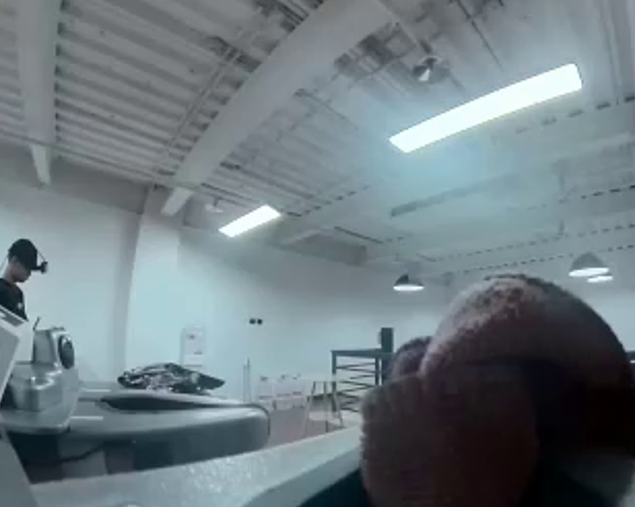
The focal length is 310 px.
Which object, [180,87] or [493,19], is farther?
[180,87]

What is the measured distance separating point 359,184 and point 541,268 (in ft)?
16.23

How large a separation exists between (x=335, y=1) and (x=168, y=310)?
13.369 feet

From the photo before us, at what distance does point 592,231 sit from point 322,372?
5676mm

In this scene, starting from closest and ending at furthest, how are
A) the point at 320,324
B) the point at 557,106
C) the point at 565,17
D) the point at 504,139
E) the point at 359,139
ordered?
the point at 565,17 < the point at 557,106 < the point at 504,139 < the point at 359,139 < the point at 320,324

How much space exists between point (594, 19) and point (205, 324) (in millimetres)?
5321

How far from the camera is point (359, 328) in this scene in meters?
6.20

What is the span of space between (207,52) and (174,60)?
0.995ft

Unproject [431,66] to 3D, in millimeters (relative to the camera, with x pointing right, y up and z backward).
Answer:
(498, 935, -1347)

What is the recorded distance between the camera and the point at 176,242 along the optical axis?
14.779 ft

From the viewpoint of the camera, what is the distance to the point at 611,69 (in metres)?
1.36

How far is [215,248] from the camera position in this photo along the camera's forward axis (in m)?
4.88

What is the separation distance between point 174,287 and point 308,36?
375.3cm

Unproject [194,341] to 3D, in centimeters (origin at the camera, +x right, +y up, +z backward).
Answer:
(-175.5, -118.2, -448.1)

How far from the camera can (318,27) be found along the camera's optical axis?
5.012 ft

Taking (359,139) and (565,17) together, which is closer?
(565,17)

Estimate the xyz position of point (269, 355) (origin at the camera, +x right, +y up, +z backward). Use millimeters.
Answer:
(-829, -1619, -5126)

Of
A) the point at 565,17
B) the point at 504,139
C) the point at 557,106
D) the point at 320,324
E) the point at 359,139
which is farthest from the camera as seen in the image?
the point at 320,324

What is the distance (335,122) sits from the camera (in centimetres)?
276.4

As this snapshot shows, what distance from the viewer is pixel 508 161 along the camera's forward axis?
7.755 ft

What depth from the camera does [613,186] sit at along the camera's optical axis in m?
2.69

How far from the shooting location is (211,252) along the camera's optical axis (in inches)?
190.19
